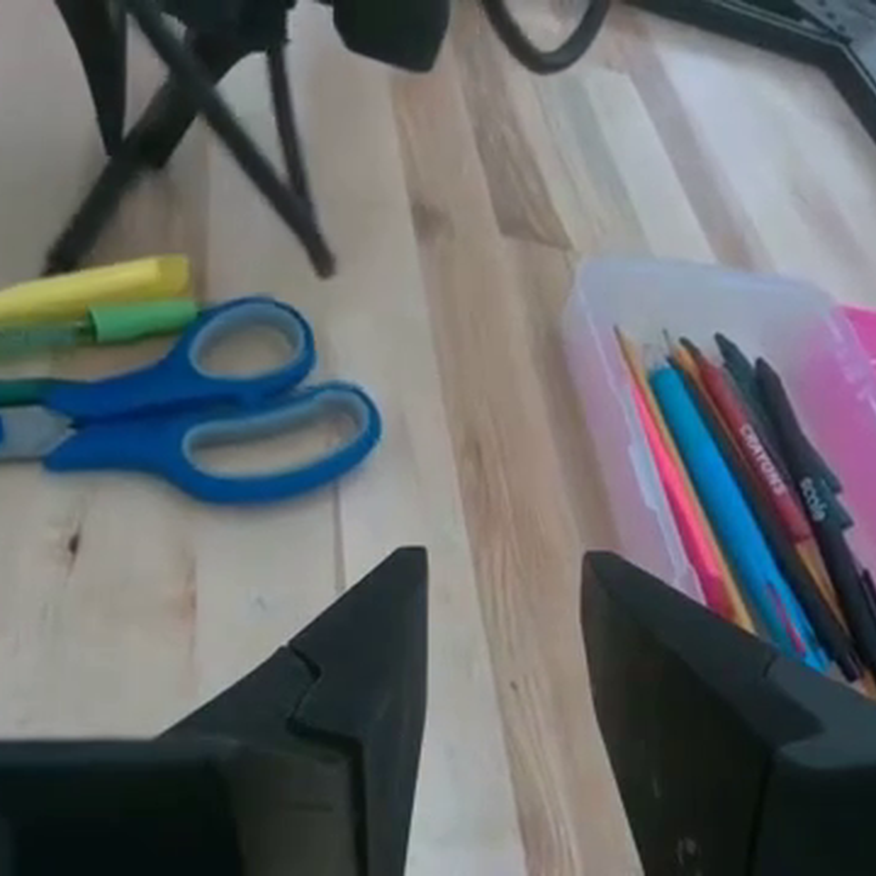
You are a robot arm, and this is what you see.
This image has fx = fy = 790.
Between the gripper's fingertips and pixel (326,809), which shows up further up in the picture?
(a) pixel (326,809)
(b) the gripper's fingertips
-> b
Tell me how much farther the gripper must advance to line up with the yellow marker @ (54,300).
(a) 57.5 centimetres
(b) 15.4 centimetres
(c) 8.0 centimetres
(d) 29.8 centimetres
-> b
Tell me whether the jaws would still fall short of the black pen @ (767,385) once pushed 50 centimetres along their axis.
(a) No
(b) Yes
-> a
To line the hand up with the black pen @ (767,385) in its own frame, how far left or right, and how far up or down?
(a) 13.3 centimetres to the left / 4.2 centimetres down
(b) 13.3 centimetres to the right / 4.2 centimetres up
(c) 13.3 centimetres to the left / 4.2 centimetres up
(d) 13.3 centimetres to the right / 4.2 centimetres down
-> d
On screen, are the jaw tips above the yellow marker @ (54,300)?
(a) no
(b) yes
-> a
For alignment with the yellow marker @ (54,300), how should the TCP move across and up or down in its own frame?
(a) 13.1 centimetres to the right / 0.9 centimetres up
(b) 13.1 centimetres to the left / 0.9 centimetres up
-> b
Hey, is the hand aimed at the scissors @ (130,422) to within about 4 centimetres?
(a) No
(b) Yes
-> a
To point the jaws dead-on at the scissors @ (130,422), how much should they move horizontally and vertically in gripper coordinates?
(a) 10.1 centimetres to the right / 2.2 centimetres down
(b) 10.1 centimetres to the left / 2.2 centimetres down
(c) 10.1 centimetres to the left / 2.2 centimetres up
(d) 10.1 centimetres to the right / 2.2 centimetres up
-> b
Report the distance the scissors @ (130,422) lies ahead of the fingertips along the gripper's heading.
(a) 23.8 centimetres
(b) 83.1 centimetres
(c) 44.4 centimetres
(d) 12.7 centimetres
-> d
